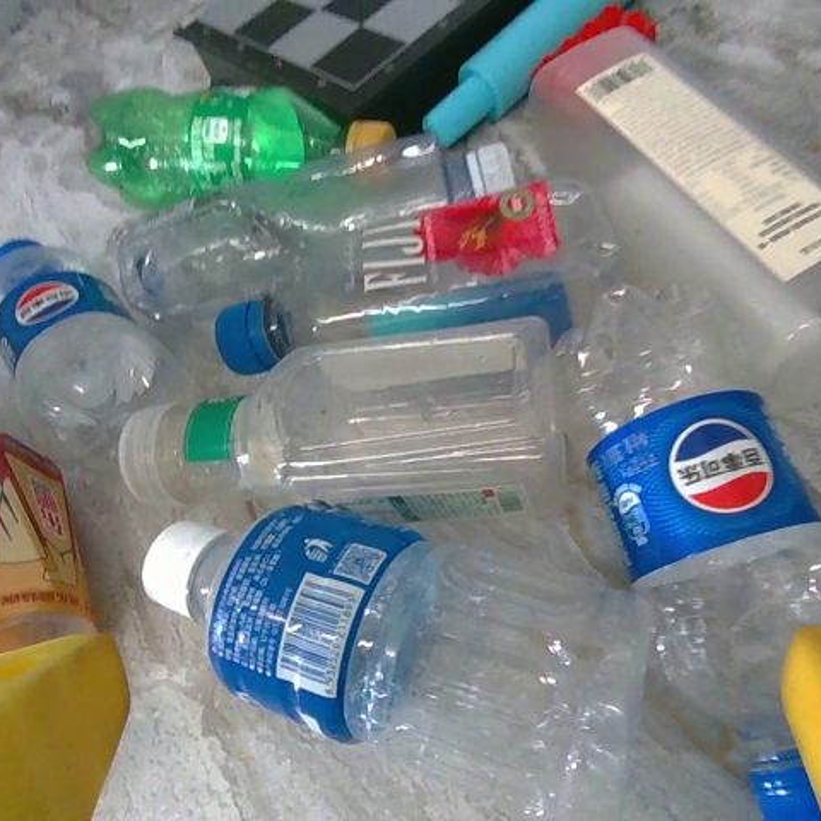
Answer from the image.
Would moving the gripper left in the camera's view bring it closer to the Pepsi-labelled bottle @ 738,563?
No.
With 12 o'clock as straight ahead, which is closer to the direction of the Pepsi-labelled bottle @ 738,563 for a viewer in front of the camera looking back at it: 3 o'clock or 9 o'clock?
9 o'clock.
